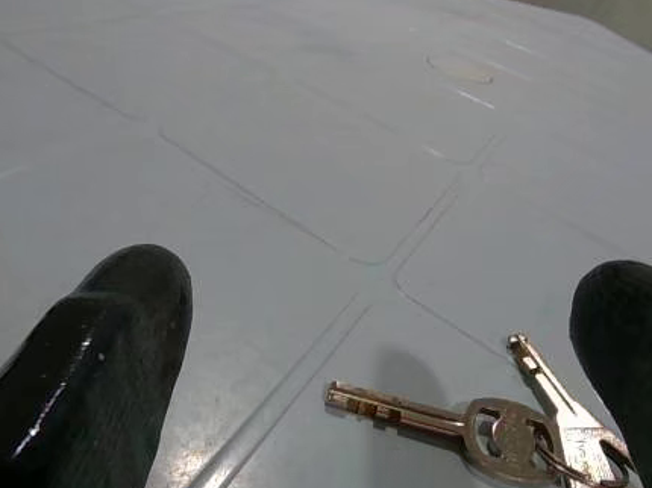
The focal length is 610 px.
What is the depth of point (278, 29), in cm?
41.0
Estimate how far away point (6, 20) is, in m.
0.303
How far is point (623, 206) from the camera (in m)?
0.288
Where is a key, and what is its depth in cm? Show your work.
Pixel: (510, 458)
Endpoints: (324, 395), (536, 448)
Apparent span = √((536 - 324)² + (448 - 395)²) = 219 px
Physical span ≈ 5.0 cm
Depth = focal length × physical span / apparent span = 610 × 5.0 / 219 = 13.9 cm
